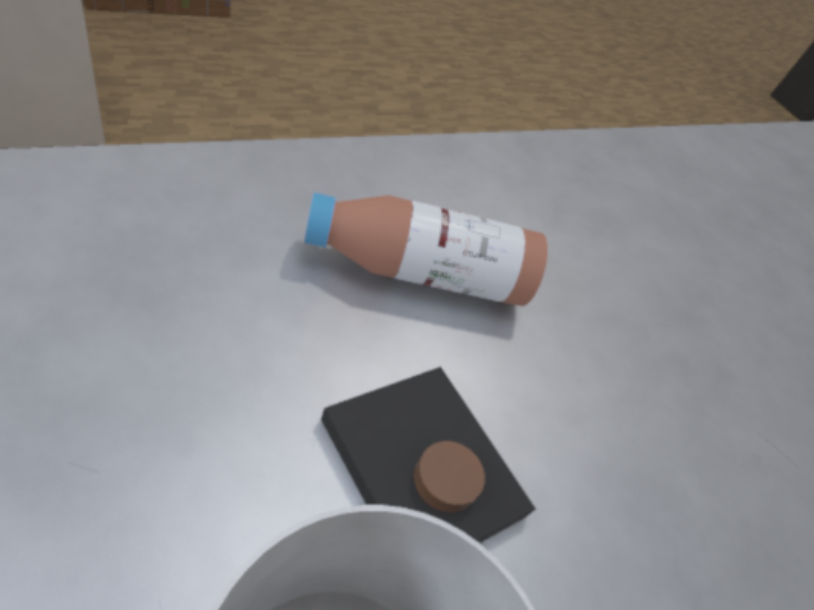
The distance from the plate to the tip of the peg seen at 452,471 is 10 millimetres.
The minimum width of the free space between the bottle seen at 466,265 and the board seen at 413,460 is 58 millimetres.
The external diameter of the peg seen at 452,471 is 32 millimetres.
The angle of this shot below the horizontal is 46°.
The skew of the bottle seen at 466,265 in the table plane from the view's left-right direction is 2°.
